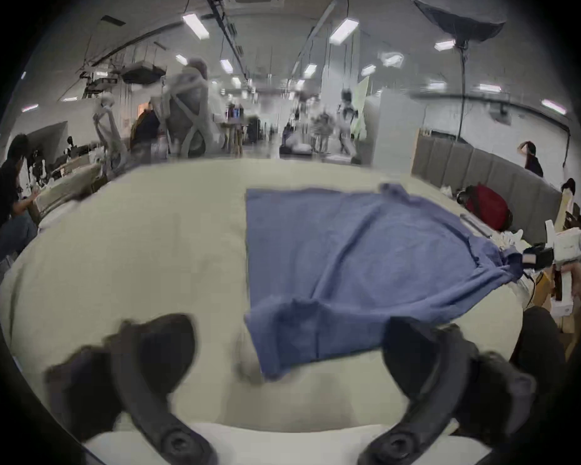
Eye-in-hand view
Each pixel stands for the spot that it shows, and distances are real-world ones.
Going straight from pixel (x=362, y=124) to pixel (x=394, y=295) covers three hundred ninety-four centimetres.
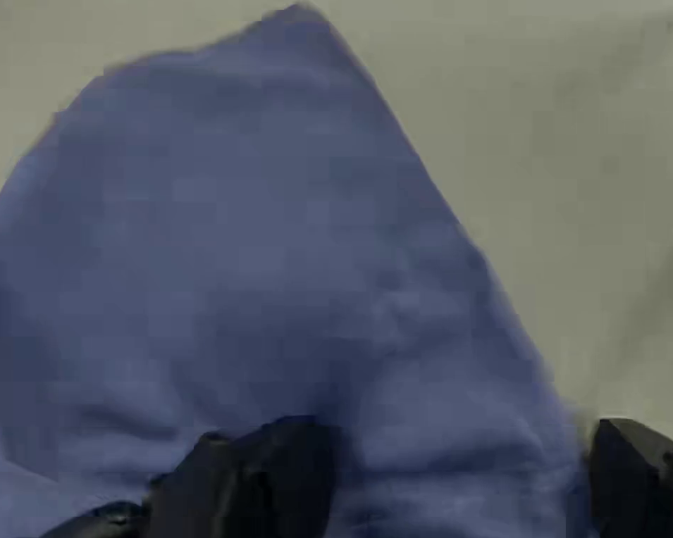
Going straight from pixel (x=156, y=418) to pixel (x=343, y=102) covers twelve centimetres.
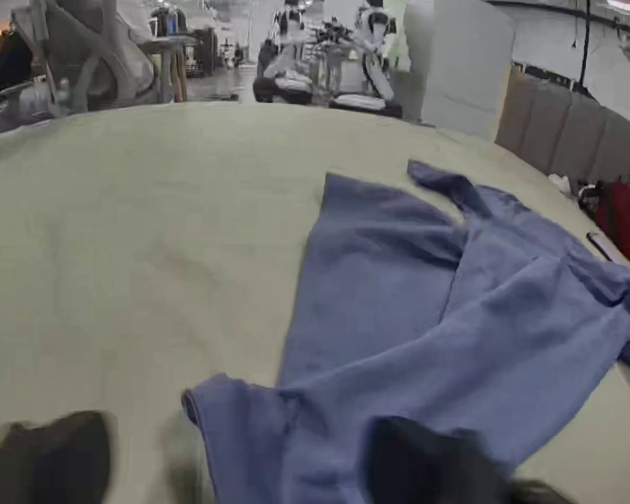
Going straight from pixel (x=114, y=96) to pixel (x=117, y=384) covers one hundred twenty centimetres.
